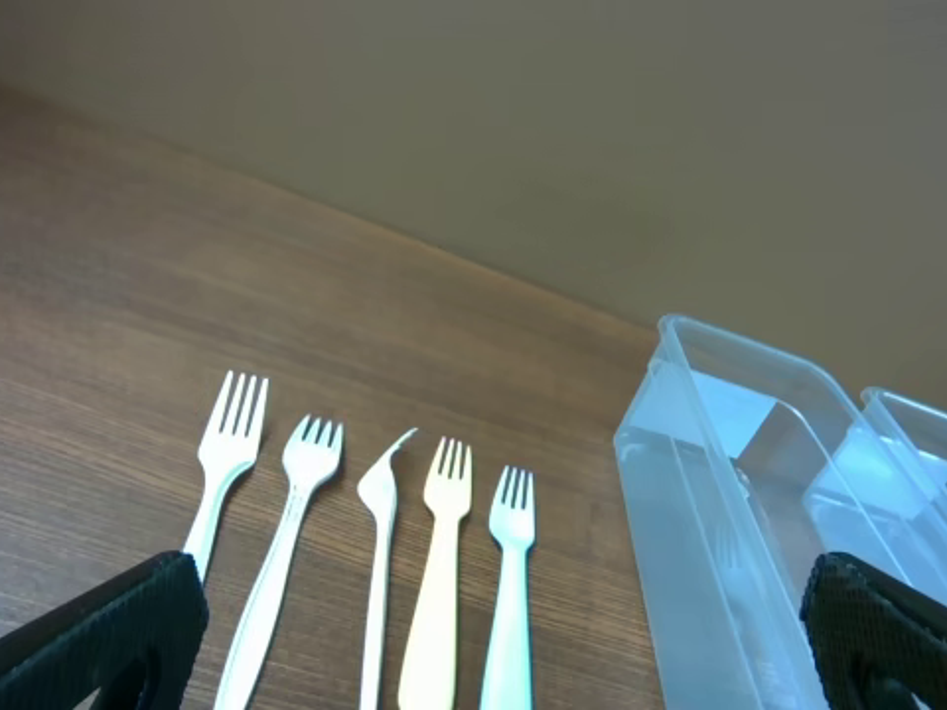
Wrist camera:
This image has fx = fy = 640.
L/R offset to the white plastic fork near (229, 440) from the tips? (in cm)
left 14.2 centimetres
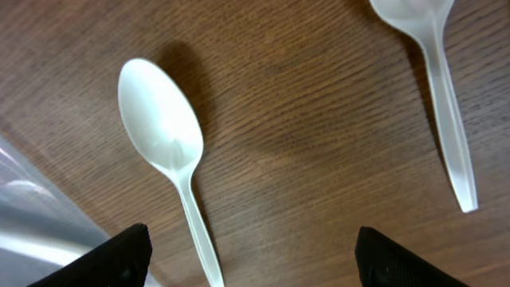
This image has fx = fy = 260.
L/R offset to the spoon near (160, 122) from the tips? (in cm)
left 4.5 centimetres
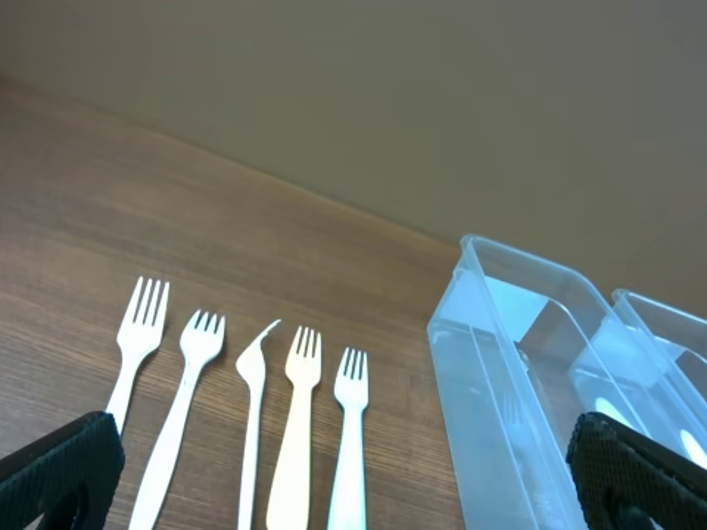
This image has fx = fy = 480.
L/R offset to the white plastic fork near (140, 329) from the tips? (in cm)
left 14.2 centimetres
